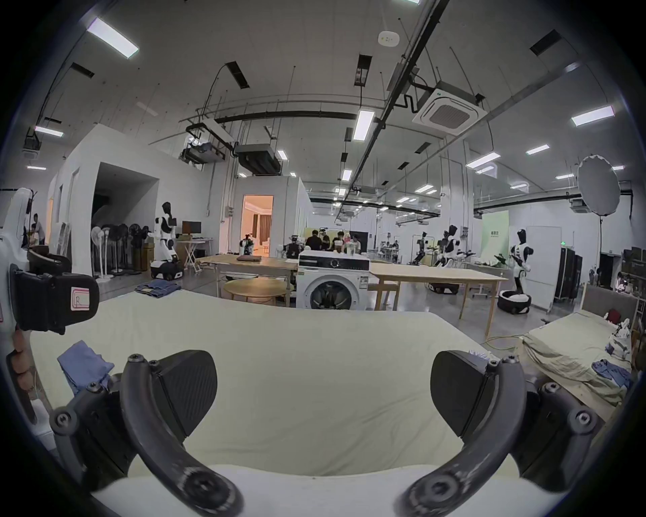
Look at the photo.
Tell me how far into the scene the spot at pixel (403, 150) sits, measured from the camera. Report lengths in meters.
6.960

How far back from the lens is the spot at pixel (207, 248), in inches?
212.0

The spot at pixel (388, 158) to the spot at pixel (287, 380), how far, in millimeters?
9534

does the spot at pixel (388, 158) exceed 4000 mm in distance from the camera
yes

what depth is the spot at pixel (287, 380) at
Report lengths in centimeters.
47.2

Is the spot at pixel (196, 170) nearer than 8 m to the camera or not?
yes

